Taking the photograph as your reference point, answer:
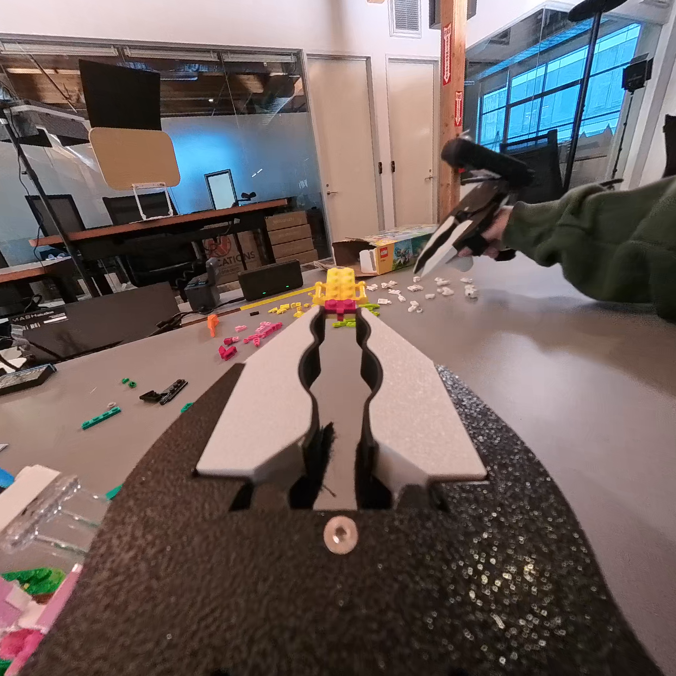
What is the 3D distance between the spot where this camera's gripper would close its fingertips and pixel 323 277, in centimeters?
53.8

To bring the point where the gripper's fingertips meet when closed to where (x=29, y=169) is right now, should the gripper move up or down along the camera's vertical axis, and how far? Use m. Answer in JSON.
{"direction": "up", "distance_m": 0.671}

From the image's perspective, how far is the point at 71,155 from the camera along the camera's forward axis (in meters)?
2.732

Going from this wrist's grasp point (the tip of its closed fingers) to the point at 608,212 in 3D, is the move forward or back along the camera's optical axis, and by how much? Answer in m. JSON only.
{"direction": "forward", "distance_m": 0.167}

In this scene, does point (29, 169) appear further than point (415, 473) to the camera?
Yes

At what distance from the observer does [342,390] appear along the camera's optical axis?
27.1cm

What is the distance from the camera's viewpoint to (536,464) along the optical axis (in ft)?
0.214

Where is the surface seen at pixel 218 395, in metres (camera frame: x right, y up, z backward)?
(-0.035, -0.017, -0.083)

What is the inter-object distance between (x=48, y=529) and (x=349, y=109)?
16.177 ft

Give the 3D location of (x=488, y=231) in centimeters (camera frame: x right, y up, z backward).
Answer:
(21.1, 15.0, -39.8)

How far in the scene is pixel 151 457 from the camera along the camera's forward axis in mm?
66

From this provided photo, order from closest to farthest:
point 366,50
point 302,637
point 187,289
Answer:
1. point 302,637
2. point 187,289
3. point 366,50

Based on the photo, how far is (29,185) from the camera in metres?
2.701

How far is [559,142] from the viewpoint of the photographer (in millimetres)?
4640

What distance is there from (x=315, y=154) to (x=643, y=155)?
510.4 cm

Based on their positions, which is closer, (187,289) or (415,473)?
(415,473)

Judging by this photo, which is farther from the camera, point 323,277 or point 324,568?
point 323,277

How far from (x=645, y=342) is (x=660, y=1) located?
710.8cm

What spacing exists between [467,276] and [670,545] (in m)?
0.447

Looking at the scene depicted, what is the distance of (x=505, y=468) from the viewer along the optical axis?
0.212 feet

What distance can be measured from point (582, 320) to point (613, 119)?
6751 millimetres

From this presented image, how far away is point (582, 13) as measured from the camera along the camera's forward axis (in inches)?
90.65

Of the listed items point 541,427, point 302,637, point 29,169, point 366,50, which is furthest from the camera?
point 366,50

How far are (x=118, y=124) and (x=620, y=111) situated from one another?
6.674 m

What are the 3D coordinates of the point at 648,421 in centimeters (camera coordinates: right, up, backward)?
(20.9, -5.6, -19.1)

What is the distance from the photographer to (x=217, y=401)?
0.081m

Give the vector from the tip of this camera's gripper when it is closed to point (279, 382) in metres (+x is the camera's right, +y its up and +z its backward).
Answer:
(-0.018, -0.029, 0.065)
